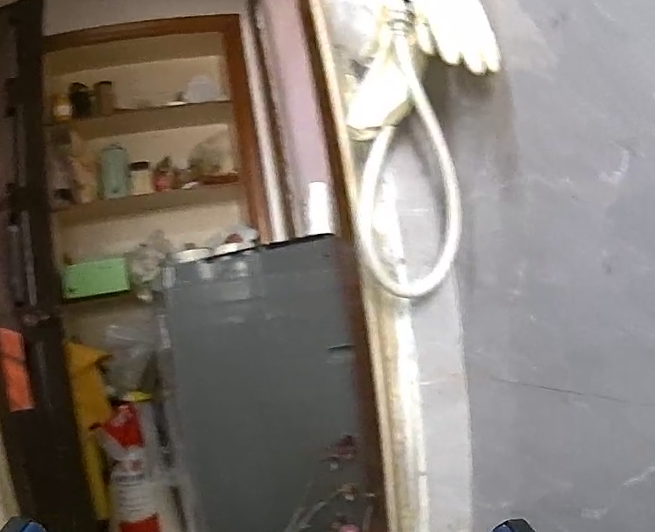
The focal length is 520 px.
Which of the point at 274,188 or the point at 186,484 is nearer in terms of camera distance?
the point at 186,484

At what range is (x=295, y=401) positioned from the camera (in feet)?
3.883

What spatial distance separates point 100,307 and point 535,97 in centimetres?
165.4

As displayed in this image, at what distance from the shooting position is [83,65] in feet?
6.682

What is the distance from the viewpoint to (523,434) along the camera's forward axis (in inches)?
28.74

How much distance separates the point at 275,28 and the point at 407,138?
1196mm

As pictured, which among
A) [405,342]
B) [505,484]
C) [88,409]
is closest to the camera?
[505,484]

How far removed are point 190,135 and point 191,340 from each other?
1.297 metres

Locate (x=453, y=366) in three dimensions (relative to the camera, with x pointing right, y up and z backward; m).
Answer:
(0.224, -0.169, -0.886)

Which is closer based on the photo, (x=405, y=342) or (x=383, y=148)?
(x=383, y=148)

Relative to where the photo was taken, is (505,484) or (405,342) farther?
(405,342)

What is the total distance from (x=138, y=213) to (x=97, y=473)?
105.1 cm

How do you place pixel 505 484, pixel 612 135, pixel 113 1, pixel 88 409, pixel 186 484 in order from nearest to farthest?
pixel 612 135 < pixel 505 484 < pixel 186 484 < pixel 88 409 < pixel 113 1

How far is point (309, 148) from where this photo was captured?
1670 millimetres

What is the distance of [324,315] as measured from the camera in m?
1.236

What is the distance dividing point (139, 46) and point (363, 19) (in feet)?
5.362

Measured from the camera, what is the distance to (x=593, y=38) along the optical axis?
52.2 centimetres

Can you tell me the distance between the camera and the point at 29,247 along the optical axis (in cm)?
144.2

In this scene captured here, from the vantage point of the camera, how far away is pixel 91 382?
154.6 cm

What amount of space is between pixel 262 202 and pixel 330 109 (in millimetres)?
1135

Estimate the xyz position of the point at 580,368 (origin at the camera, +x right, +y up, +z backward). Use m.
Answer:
(0.331, -0.117, -0.612)

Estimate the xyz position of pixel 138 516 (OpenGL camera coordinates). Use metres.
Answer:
(-0.609, -0.801, -1.468)

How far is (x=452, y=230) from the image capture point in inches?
31.88
